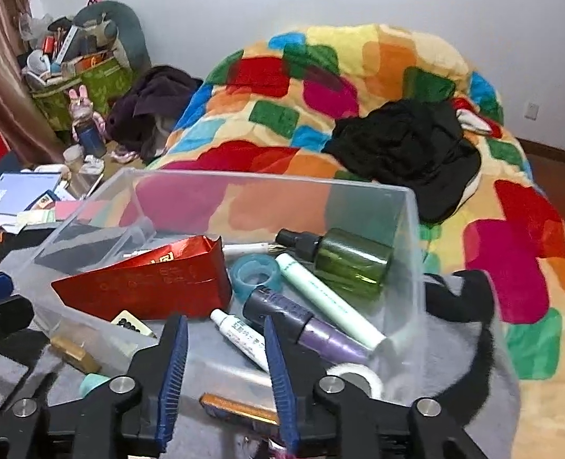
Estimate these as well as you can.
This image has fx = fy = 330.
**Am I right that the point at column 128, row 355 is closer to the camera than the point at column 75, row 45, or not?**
yes

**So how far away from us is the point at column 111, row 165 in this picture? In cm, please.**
97

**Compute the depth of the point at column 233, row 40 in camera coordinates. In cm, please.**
150

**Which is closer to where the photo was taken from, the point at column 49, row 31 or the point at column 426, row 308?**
point at column 426, row 308

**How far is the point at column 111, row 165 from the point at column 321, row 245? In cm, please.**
96

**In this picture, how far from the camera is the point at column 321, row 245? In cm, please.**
24

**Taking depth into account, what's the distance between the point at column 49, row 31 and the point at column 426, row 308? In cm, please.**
225

